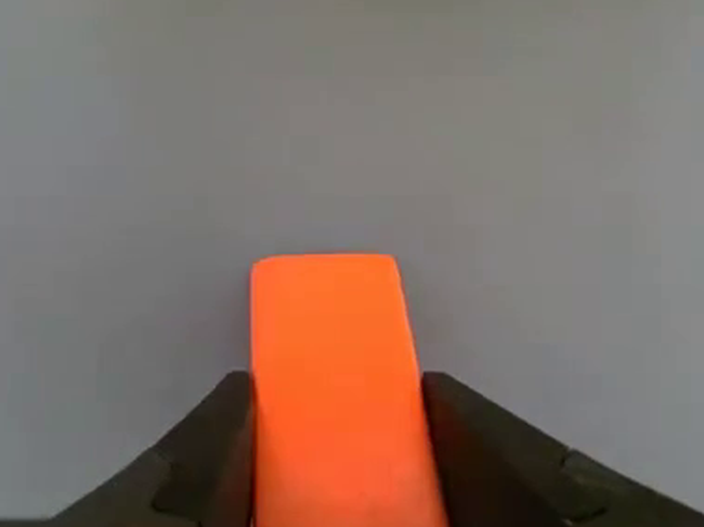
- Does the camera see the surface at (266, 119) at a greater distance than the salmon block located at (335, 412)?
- Yep.
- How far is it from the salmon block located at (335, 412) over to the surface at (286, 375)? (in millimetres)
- 10 mm.
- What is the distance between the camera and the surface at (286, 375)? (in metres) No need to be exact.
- 0.10 m.
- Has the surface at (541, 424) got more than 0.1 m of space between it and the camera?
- Yep.
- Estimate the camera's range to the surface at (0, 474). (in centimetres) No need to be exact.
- 11 cm.
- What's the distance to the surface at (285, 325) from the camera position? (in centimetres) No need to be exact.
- 10 cm.
